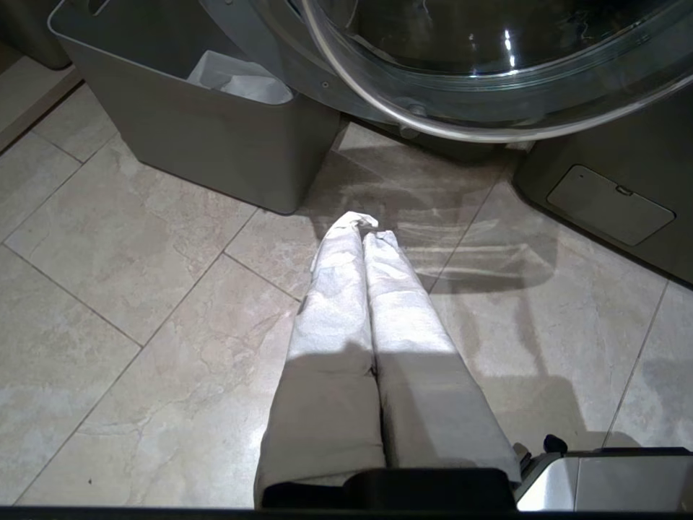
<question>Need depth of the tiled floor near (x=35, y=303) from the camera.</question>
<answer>76.2 cm.</answer>
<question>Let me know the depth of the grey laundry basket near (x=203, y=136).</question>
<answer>70.0 cm.</answer>
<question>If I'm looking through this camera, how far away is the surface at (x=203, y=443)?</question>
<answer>69.5 cm.</answer>
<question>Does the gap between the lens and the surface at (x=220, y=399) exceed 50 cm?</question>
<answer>Yep.</answer>
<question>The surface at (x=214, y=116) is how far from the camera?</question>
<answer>64.4 cm.</answer>
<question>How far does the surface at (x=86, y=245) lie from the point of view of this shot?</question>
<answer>80.9 cm.</answer>
